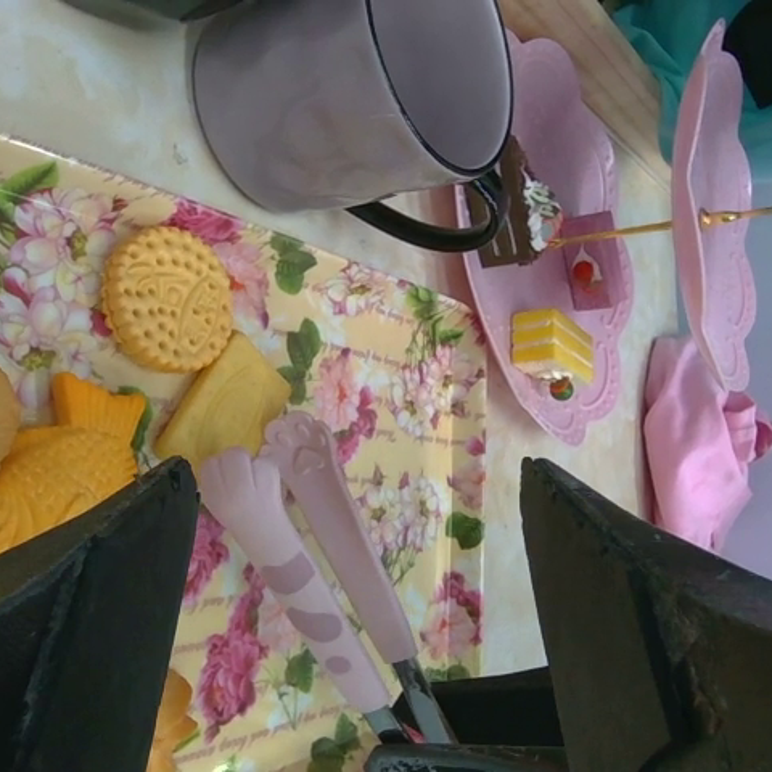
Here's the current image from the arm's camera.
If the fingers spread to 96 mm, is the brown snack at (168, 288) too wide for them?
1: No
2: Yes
1

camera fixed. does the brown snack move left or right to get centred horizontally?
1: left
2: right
2

